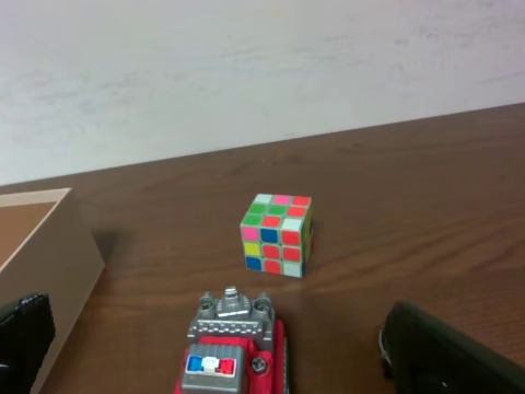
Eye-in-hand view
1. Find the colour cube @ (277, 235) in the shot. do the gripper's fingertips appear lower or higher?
Lower.
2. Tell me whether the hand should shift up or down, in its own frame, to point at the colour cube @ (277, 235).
down
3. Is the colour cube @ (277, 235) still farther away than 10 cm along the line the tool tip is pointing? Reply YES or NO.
YES.
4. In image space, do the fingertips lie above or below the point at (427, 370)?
Above.
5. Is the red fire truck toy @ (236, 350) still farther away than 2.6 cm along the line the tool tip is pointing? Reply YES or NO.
YES.
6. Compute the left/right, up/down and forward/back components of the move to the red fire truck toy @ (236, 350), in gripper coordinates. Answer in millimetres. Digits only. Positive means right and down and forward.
[11, 79, 63]
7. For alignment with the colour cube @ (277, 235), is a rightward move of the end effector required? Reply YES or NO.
YES.
